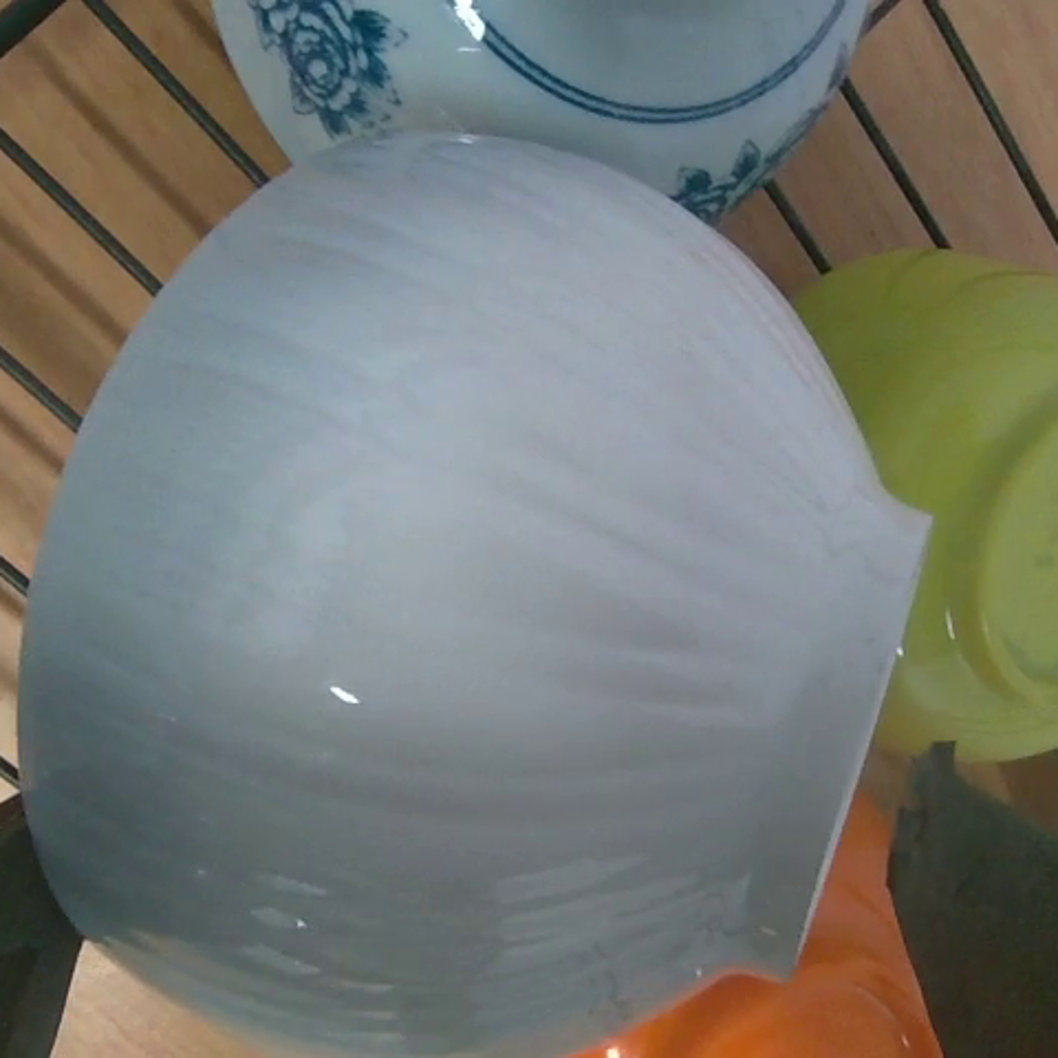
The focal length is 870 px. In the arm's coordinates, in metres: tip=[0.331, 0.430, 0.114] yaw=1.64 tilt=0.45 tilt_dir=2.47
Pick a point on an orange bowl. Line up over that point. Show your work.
Orange bowl: at (843, 995)
Spot straight below the gripper: (489, 829)
Offset right in the image ≈ 0.066 m
Offset up in the image ≈ -0.047 m
Image right, in the arm's axes = (cos(yaw), sin(yaw)) = (cos(1.64), sin(1.64)) = (-0.069, 0.998)
Image up, in the arm's axes = (-sin(yaw), cos(yaw)) = (-0.998, -0.069)
Move = offset right * image right + offset up * image up = 0.066 * (-0.069, 0.998) + (-0.047) * (-0.998, -0.069) = (0.042, 0.069) m
New position = tip + move = (0.331, 0.430) + (0.042, 0.069) = (0.373, 0.499) m
Length of the move = sqrt(0.042^2 + 0.069^2) = 0.081 m
Lined up before the move (within 0.02 m)? 0.081 >= 0.02, so no
